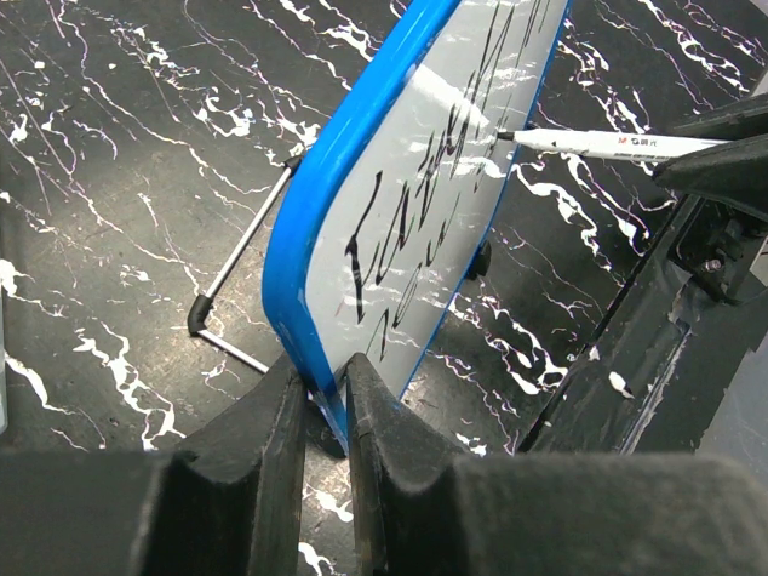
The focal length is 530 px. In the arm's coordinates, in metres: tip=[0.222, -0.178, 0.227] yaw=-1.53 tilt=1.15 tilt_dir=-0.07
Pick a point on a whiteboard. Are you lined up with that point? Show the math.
Whiteboard: at (397, 184)
Spot straight below the gripper: (324, 358)
Error right in the picture ~ 0.002 m
Error up in the picture ~ 0.028 m
Picture right, in the arm's axes = (cos(yaw), sin(yaw)) = (cos(-1.53), sin(-1.53)) = (0.041, -0.999)
Picture up, in the arm's axes = (-sin(yaw), cos(yaw)) = (0.999, 0.041)
Move = error right * picture right + error up * picture up = 0.002 * (0.041, -0.999) + 0.028 * (0.999, 0.041) = (0.028, -0.001) m
Target = tip + move = (0.222, -0.178) + (0.028, -0.001) = (0.250, -0.179) m
Distance to move = sqrt(0.028**2 + (-0.001)**2) = 0.028 m
Lined up (within 0.02 m)? 0.028 >= 0.02, so no
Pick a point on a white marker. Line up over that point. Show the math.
White marker: at (594, 144)
Spot straight below the gripper: (324, 358)
Error right in the picture ~ 0.113 m
Error up in the picture ~ 0.092 m
Picture right, in the arm's axes = (cos(yaw), sin(yaw)) = (cos(-1.53), sin(-1.53)) = (0.041, -0.999)
Picture up, in the arm's axes = (-sin(yaw), cos(yaw)) = (0.999, 0.041)
Move = error right * picture right + error up * picture up = 0.113 * (0.041, -0.999) + 0.092 * (0.999, 0.041) = (0.097, -0.109) m
Target = tip + move = (0.222, -0.178) + (0.097, -0.109) = (0.319, -0.287) m
Distance to move = sqrt(0.097**2 + (-0.109)**2) = 0.146 m
Lined up already (within 0.02 m)? 0.146 >= 0.02, so no
